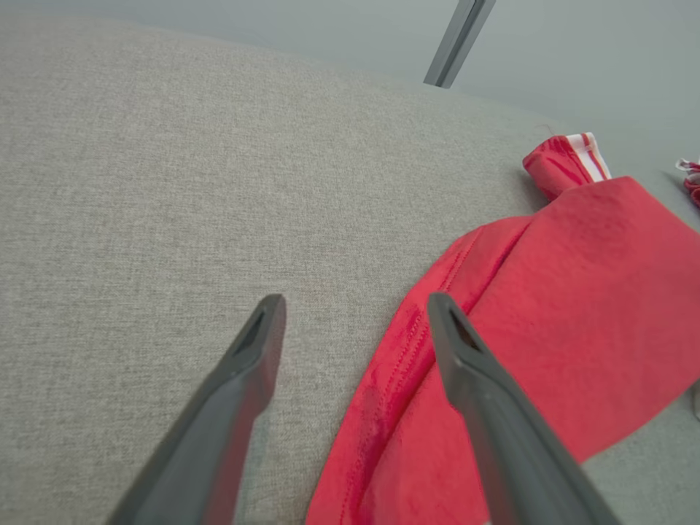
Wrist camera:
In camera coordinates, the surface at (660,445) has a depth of 19.6 cm.
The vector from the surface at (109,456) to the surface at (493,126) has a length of 39.4 cm.
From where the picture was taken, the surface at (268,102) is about 27.9 cm away.
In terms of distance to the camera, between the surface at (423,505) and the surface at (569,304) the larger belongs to the surface at (569,304).
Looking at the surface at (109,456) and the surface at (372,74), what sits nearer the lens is the surface at (109,456).
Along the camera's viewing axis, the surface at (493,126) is 36.5 cm out.
